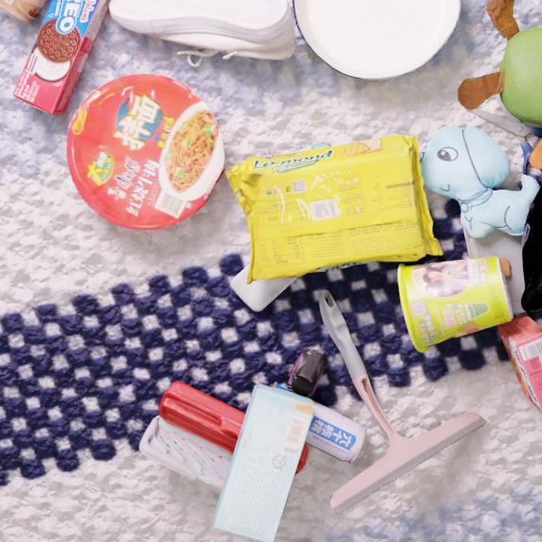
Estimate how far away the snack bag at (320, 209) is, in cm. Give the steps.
Edge pixels: (246, 222), (426, 195)
Actual span ≈ 22.2 cm
Span in the image = √((426 - 246)² + (222 - 195)²) = 182 px
Focal length ≈ 860 px
Distance = focal length · actual span / span in the image = 860 · 22.2 / 182 = 104.9 cm
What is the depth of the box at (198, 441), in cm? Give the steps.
Edge pixels: (148, 426), (229, 466)
Actual span ≈ 11.5 cm
Span in the image = √((229 - 148)² + (466 - 426)²) = 90 px
Distance = focal length · actual span / span in the image = 860 · 11.5 / 90 = 109.9 cm
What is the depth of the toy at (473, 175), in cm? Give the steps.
Edge pixels: (429, 141), (524, 231)
Actual span ≈ 16.5 cm
Span in the image = √((524 - 429)² + (231 - 141)²) = 131 px
Distance = focal length · actual span / span in the image = 860 · 16.5 / 131 = 108.3 cm
